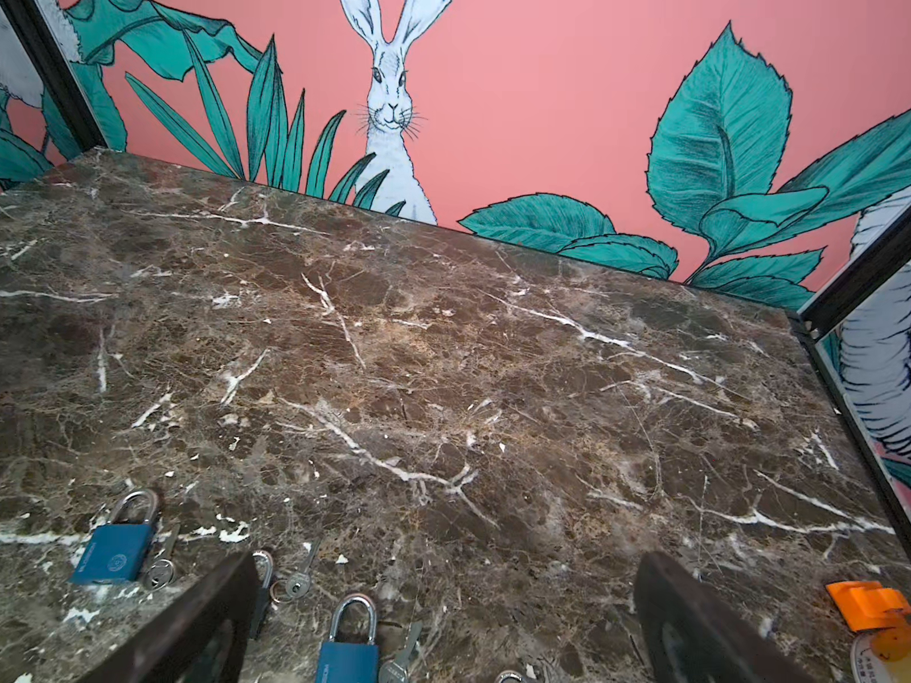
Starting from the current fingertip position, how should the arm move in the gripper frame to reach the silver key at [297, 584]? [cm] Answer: 10.2 centimetres to the left, then 17.5 centimetres down, then 11.5 centimetres forward
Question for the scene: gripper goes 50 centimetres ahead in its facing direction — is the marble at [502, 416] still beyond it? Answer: no
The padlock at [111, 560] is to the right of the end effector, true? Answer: no
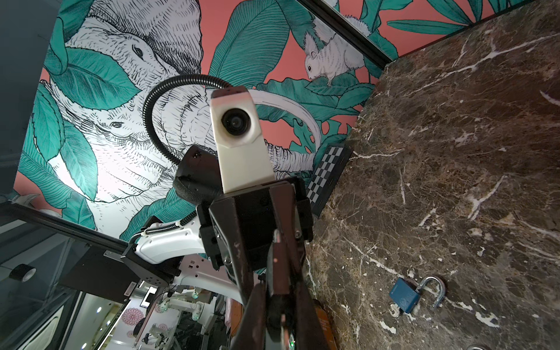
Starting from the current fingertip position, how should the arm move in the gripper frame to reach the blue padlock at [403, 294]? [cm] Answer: 20.4 centimetres to the right, then 20.4 centimetres down, then 14.0 centimetres forward
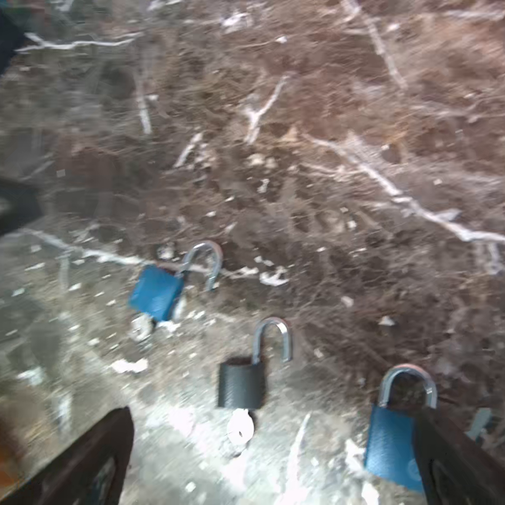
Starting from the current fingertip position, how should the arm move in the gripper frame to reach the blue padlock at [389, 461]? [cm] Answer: 7.0 centimetres to the right, then 8.2 centimetres down, then 3.4 centimetres forward
